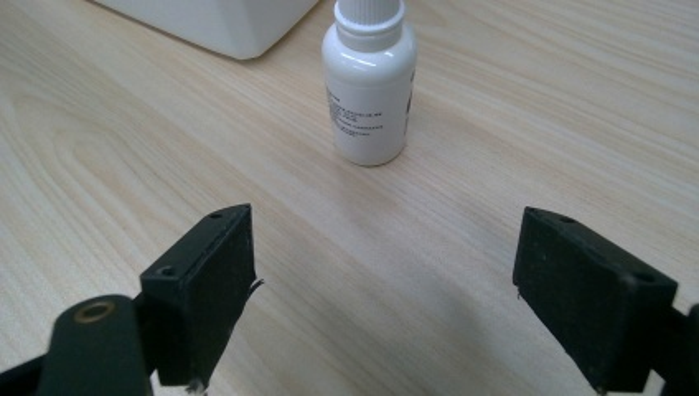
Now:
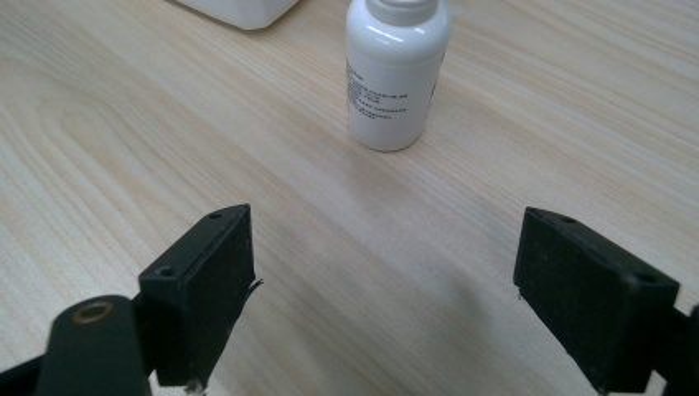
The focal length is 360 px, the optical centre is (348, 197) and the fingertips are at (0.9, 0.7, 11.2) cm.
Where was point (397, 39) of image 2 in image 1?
[368, 64]
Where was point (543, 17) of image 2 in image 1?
[518, 34]
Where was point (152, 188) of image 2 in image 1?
[154, 208]
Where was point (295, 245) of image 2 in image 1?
[285, 256]
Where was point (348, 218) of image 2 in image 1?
[335, 230]
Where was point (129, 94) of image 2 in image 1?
[134, 123]
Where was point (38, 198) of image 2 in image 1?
[52, 220]
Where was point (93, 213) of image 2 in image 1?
[100, 233]
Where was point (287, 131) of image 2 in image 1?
[278, 150]
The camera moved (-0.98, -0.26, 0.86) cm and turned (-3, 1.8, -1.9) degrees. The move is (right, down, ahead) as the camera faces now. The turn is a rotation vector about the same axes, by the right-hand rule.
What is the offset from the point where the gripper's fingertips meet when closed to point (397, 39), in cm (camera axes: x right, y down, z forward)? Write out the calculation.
Same point in image 1: (368, 64)
Lens distortion: small
Corrected for the turn = (368, 64) rotated by (3, -1.8, 1.9) degrees = (362, 43)
Disparity in x = 362 - 397 = -35 px
Pixels from centre = 362 - 348 = 14 px
Depth = (focal length * move right - pixels from centre * move ahead) / disparity = (360 * (-0.98) - 14 * 0.86) / (-35) = (-352.8 - 12.04) / (-35) = -364.84 / (-35) = 10.4 cm
Right of the camera = (x - centre x) * depth / focal length = (397 - 348) * 10.4 / 360 = 1.4 cm
Down from the camera = (y - centre y) * depth / focal length = (39 - 197) * 10.4 / 360 = -4.6 cm
From the fingertips = (right, down, depth) - fingertips = (1.4, -4.6, 10.4) - (0.9, 0.7, 11.2) = (0.5, -5.3, -0.8) cm
If I closed now, would that point be between the fingertips? no
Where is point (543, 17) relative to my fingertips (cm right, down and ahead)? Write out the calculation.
Same point in image 1: (518, 34)
Lens distortion: small
Corrected for the turn = (518, 34) rotated by (3, -1.8, 1.9) degrees = (514, 19)
Disparity in x = 514 - 543 = -29 px
Pixels from centre = 514 - 348 = 166 px
Depth = (focal length * move right - pixels from centre * move ahead) / disparity = (360 * (-0.98) - 166 * 0.86) / (-29) = (-352.8 - 142.76) / (-29) = -495.56 / (-29) = 17.1 cm
Right of the camera: about 9.3 cm
Down from the camera: about -8.7 cm
From the fingertips = (right, down, depth) - fingertips = (9.3, -8.7, 17.1) - (0.9, 0.7, 11.2) = (8.4, -9.4, 5.9) cm
If I closed now, would that point be between the fingertips? no
